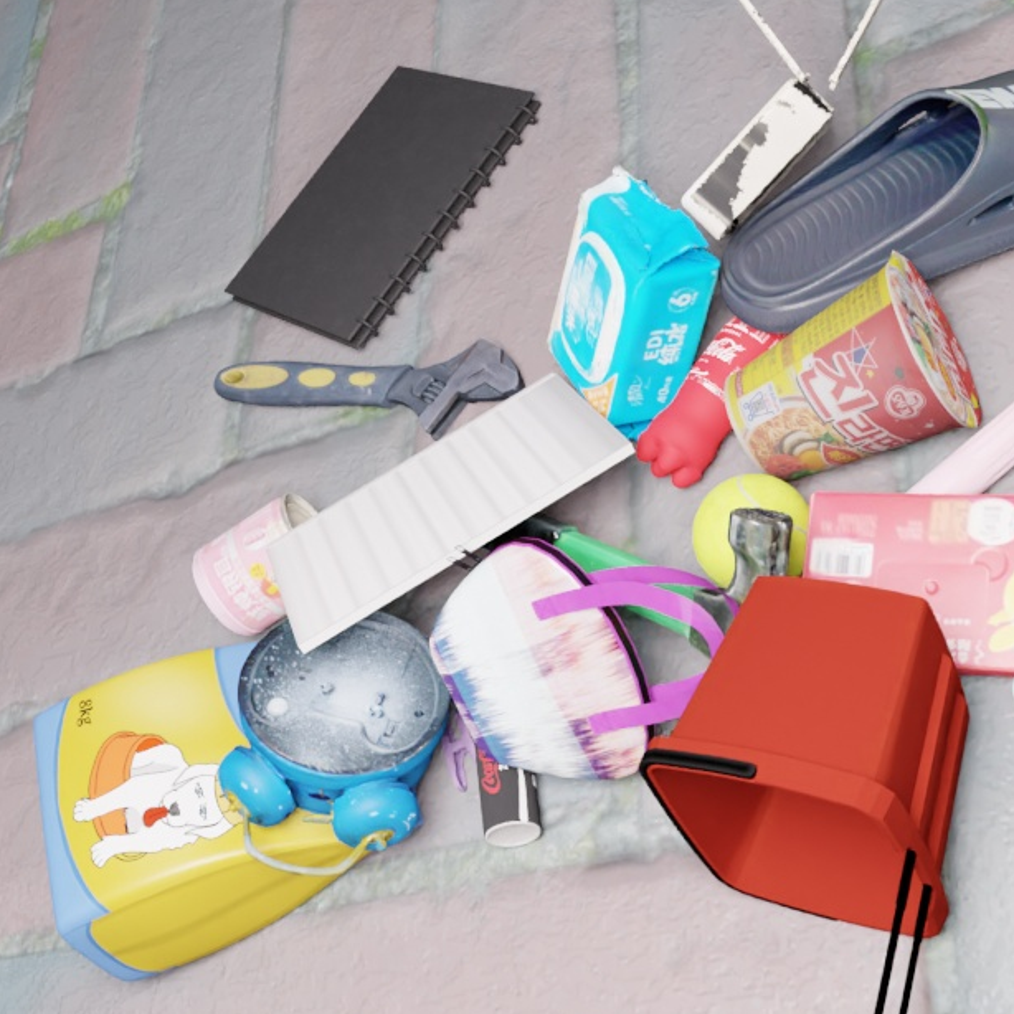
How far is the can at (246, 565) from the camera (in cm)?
97.9
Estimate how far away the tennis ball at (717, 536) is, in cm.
81.0
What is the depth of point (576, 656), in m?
0.738
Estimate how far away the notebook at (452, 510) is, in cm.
88.0
